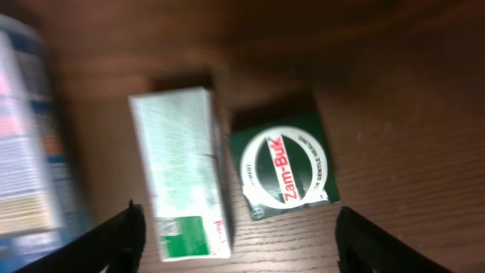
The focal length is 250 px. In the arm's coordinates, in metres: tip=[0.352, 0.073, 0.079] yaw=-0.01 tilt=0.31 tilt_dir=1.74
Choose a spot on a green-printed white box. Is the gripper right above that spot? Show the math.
Green-printed white box: at (174, 120)
Going straight down, the gripper lands at: (246, 174)
Gap right in the picture ≈ -0.047 m
Gap up in the picture ≈ 0.036 m
Picture right, in the arm's axes = (cos(yaw), sin(yaw)) = (cos(-0.01), sin(-0.01)) = (1.000, -0.010)
Picture up, in the arm's axes = (-sin(yaw), cos(yaw)) = (0.010, 1.000)
Move = gap right · picture right + gap up · picture up = -0.047 · (1.000, -0.010) + 0.036 · (0.010, 1.000) = (-0.047, 0.036) m
Goal = tip + move = (0.352, 0.073) + (-0.047, 0.036) = (0.305, 0.109) m
Length of the move = √((-0.047)² + 0.036²) = 0.059 m
Lined up (within 0.02 m)? 0.059 ≥ 0.02, so no
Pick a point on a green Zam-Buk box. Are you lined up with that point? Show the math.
Green Zam-Buk box: at (278, 149)
Going straight down, the gripper lands at: (246, 174)
Gap right in the picture ≈ 0.021 m
Gap up in the picture ≈ 0.017 m
Picture right, in the arm's axes = (cos(yaw), sin(yaw)) = (cos(-0.01), sin(-0.01)) = (1.000, -0.010)
Picture up, in the arm's axes = (-sin(yaw), cos(yaw)) = (0.010, 1.000)
Move = gap right · picture right + gap up · picture up = 0.021 · (1.000, -0.010) + 0.017 · (0.010, 1.000) = (0.021, 0.017) m
Goal = tip + move = (0.352, 0.073) + (0.021, 0.017) = (0.373, 0.090) m
Length of the move = √(0.021² + 0.017²) = 0.027 m
Lined up (within 0.02 m)? 0.027 ≥ 0.02, so no
